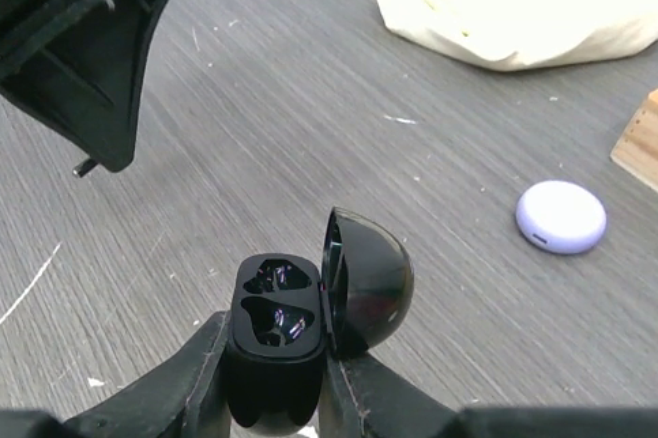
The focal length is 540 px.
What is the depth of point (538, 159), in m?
0.359
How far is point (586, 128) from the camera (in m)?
0.379
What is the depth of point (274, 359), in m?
0.106
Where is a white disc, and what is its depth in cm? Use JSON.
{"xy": [560, 216], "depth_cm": 30.2}
